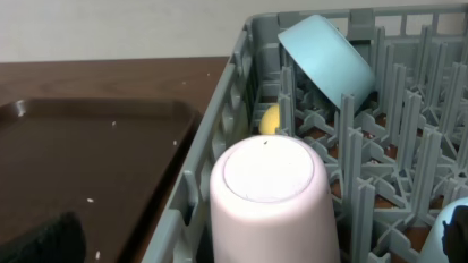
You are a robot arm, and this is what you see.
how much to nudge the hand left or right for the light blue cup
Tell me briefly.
56 mm right, more or less.

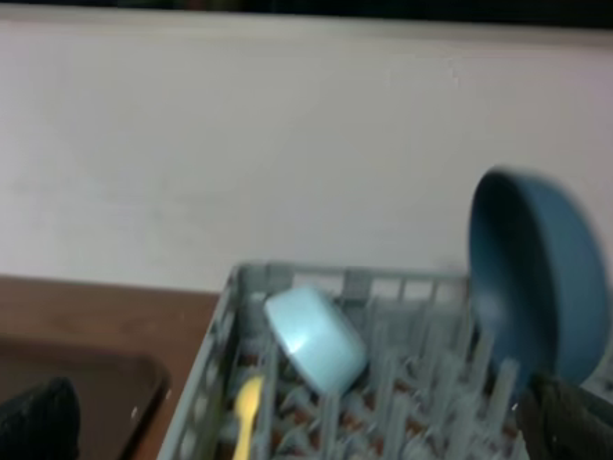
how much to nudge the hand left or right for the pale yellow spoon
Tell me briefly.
40 mm left, more or less.

